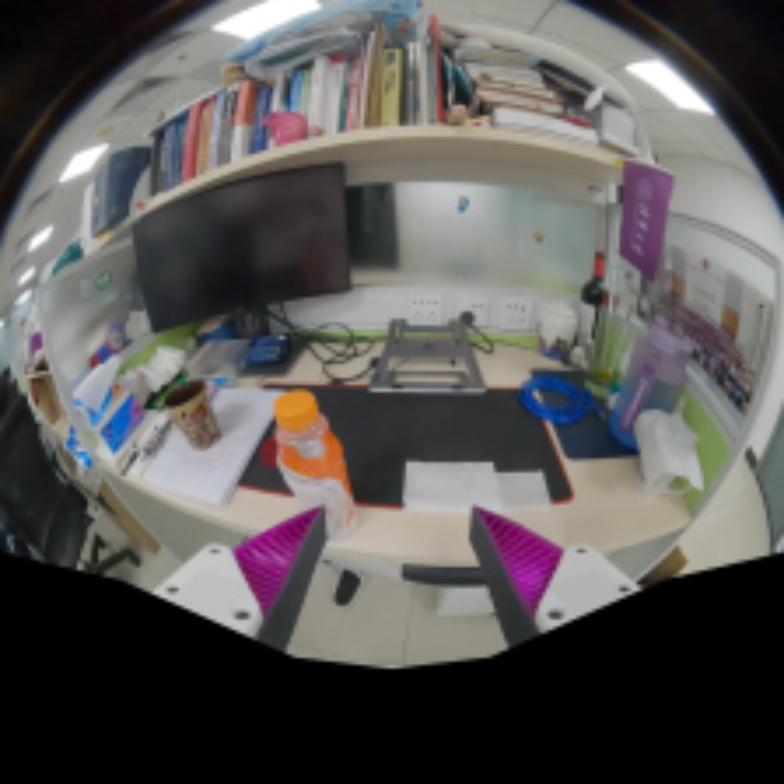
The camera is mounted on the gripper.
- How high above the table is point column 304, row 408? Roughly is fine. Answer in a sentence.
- It's 20 centimeters up.
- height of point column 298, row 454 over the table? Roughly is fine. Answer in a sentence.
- It's 16 centimeters up.
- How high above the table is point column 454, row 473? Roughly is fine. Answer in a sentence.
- Its height is 0 centimeters.
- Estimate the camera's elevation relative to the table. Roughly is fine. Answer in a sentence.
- The camera is at 35 centimeters.
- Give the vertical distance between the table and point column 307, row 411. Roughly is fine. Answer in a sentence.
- It's 19 centimeters up.
